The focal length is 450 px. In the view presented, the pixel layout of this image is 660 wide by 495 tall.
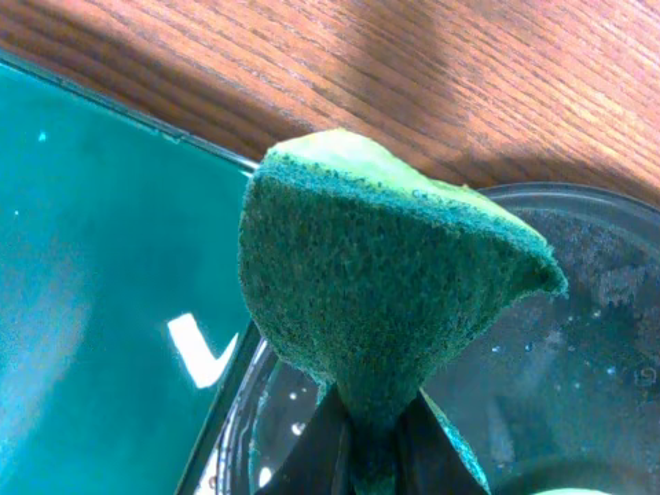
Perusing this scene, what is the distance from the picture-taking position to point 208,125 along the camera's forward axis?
0.792ft

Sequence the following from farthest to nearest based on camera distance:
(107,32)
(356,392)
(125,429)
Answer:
1. (125,429)
2. (107,32)
3. (356,392)

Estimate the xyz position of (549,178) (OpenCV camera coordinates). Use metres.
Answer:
(0.132, -0.042, 0.256)

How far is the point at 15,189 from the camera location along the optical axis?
0.786 feet

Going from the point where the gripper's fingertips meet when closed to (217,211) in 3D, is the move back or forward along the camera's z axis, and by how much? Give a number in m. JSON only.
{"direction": "forward", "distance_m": 0.152}

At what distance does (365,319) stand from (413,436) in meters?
0.020

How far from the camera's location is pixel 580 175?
257 mm

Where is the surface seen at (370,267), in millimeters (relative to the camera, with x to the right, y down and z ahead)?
(7, 3, 74)

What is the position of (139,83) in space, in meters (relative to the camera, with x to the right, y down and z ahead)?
(-0.096, -0.083, 0.236)

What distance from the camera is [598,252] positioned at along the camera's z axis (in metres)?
0.260

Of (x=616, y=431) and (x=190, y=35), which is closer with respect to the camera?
(x=190, y=35)

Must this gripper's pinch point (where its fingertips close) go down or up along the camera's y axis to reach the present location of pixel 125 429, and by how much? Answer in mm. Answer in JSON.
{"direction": "down", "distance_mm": 71}

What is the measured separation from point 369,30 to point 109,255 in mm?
182

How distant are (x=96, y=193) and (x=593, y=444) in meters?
0.345

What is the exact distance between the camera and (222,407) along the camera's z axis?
266 millimetres

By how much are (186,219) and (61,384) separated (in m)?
0.117

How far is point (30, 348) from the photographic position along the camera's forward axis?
256mm

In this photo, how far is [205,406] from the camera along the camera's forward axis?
26.8 cm

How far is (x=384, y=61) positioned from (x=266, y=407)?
0.679 ft

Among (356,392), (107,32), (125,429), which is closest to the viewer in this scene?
(356,392)

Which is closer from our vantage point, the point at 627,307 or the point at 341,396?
the point at 341,396

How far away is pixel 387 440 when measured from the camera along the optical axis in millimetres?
80

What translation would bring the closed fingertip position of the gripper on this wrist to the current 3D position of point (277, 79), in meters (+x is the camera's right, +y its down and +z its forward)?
(-0.036, -0.123, 0.144)

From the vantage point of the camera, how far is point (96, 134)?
0.236 meters

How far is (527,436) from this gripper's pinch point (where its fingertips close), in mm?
243

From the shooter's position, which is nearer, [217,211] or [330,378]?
[330,378]

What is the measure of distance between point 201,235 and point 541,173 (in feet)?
0.651
